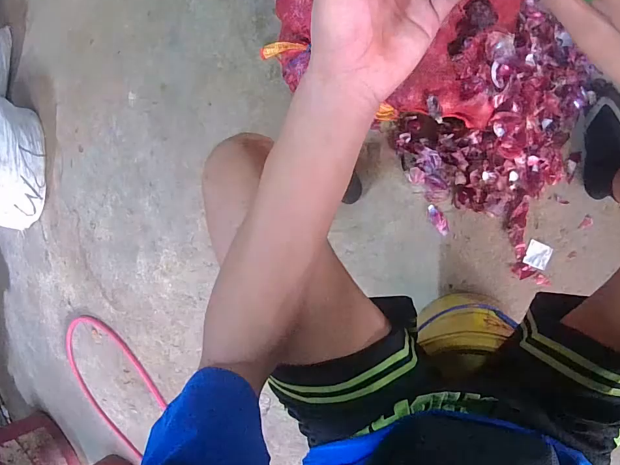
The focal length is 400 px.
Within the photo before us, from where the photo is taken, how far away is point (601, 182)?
62.6cm

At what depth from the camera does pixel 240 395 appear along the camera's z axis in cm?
30.6

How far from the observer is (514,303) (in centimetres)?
75.4

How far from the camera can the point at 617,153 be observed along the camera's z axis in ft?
1.913

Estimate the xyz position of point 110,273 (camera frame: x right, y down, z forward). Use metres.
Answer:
(-0.625, 0.144, 1.148)

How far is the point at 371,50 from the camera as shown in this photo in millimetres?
241

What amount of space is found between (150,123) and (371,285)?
710mm

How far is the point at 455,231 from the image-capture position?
778 mm

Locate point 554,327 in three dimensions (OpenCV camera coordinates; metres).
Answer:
(0.273, 0.120, 0.394)

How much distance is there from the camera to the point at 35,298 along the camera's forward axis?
1.343 metres

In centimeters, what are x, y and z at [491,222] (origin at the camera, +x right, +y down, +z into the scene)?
(35.6, -1.5, 74.0)

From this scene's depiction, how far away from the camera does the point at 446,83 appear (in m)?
0.638

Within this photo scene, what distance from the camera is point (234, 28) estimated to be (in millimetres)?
901
